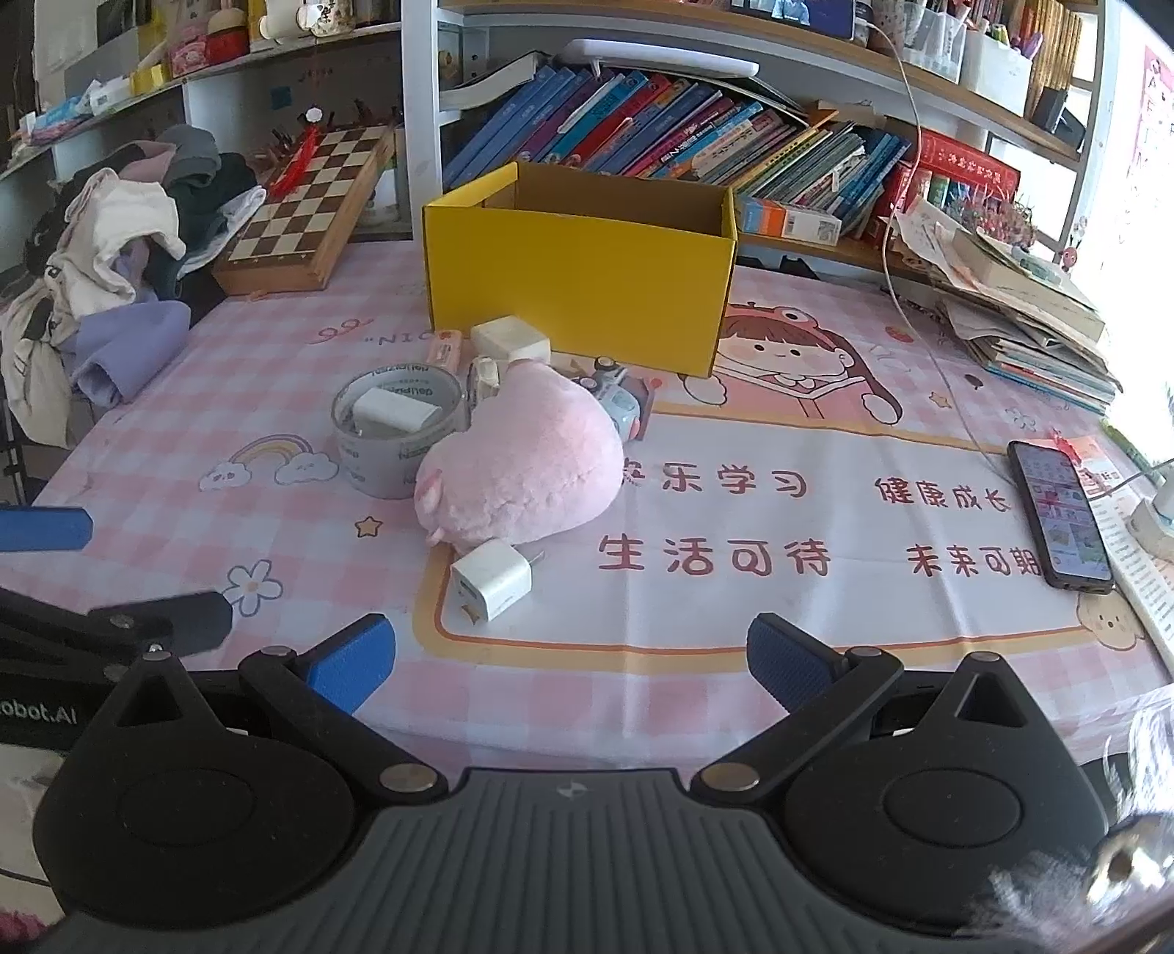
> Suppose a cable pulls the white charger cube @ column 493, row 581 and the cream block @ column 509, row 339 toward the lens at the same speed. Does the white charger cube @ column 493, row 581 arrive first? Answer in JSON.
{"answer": "yes"}
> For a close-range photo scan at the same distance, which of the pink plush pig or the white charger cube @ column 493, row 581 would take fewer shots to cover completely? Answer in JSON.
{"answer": "the white charger cube"}
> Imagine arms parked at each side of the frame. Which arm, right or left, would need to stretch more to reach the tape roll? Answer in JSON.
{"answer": "right"}
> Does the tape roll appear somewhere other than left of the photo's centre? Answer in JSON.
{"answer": "no"}
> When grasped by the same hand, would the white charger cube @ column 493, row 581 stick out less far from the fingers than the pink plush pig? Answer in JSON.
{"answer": "yes"}
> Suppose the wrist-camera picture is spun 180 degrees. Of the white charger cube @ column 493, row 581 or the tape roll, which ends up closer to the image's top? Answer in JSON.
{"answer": "the white charger cube"}
